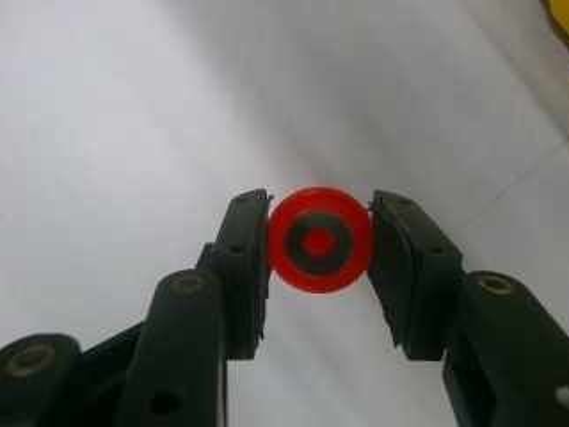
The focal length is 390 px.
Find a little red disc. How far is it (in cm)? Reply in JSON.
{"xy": [319, 221], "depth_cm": 8.9}
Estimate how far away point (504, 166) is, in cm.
18.1
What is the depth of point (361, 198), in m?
0.183
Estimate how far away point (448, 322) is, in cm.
7.5
